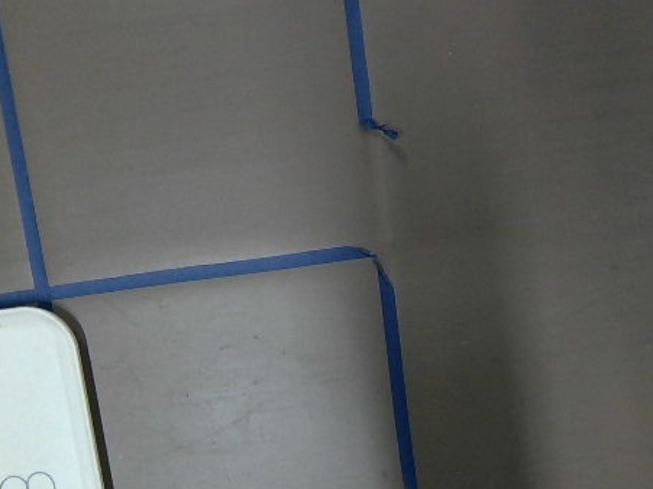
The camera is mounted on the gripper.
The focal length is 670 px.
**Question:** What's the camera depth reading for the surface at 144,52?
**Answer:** 46.0 cm

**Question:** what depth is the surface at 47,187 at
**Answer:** 46.7 cm

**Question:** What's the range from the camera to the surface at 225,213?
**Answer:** 46.6 cm

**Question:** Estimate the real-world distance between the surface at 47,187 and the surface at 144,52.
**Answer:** 11.3 cm

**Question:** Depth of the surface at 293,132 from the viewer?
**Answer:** 46.2 cm

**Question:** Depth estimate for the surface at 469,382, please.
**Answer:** 47.1 cm

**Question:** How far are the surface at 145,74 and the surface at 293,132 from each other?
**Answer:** 10.6 cm

